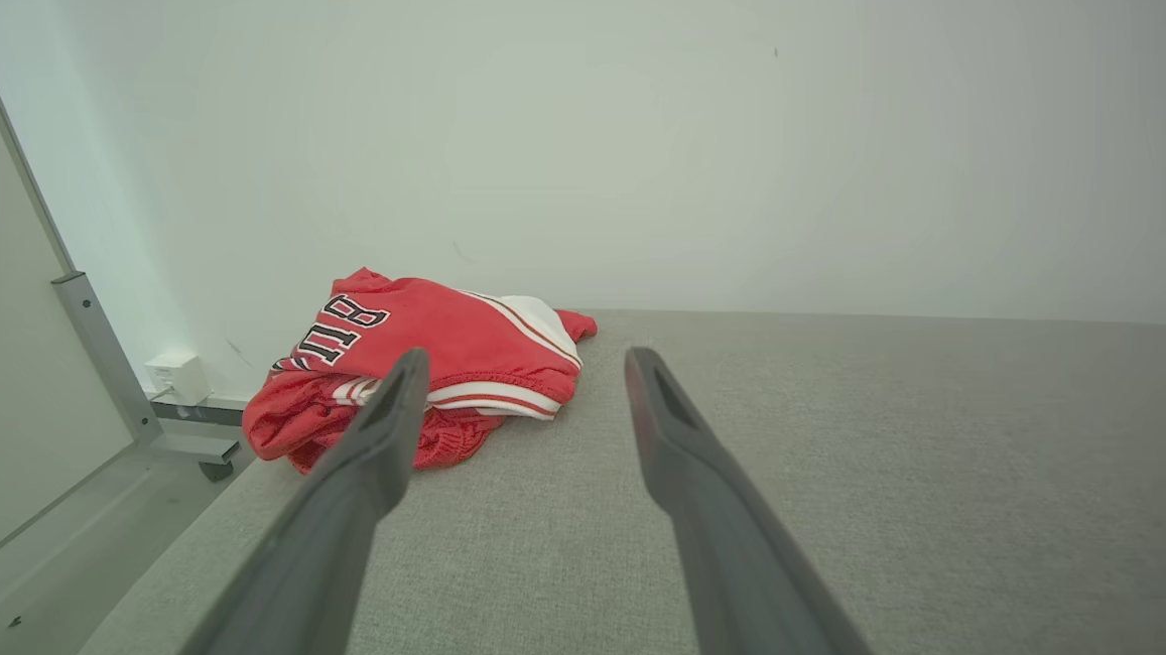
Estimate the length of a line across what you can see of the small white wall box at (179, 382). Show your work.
True size ≈ 10.0 cm
Edge pixels: (169, 354), (188, 404)
Size in the image = √((188 − 169)² + (404 − 354)²) = 53 px
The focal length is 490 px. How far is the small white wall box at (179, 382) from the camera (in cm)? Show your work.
Depth = focal length × true size ÷ size in the image = 490 × 10.0 ÷ 53 = 92.5 cm
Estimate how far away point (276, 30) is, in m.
0.620
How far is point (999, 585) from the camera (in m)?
0.206
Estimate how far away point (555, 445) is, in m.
0.315
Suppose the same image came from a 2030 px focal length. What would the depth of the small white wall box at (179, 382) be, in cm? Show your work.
Depth = focal length × true size ÷ size in the image = 2030 × 10.0 ÷ 53 = 383.0 cm
